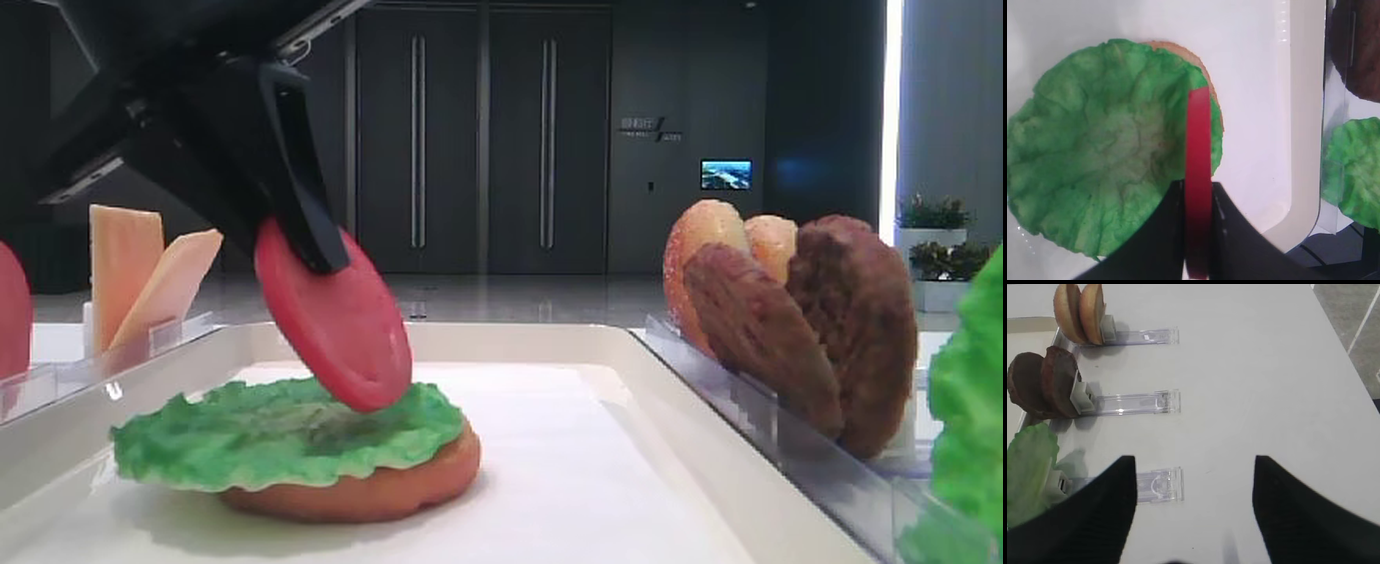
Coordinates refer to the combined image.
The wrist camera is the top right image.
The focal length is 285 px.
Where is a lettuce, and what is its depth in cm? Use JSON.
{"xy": [1100, 158], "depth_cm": 14.9}
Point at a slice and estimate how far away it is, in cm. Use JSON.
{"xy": [1198, 146], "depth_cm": 9.4}
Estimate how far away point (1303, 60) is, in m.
0.214
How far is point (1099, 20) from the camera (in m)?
0.146
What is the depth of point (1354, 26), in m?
0.208
